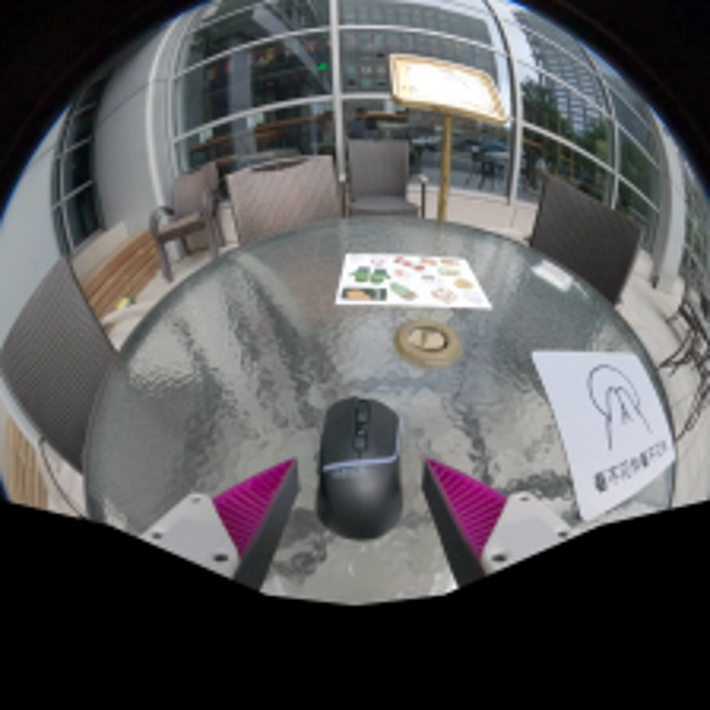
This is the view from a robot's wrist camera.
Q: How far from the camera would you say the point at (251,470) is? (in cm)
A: ~20.8 centimetres.
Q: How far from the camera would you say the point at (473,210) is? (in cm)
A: ~237.2 centimetres.
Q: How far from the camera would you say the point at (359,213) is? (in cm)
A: ~180.0 centimetres.
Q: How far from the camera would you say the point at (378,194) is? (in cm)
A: ~210.2 centimetres.
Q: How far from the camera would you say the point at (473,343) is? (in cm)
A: ~30.3 centimetres.
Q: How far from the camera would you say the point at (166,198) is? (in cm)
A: ~200.5 centimetres.
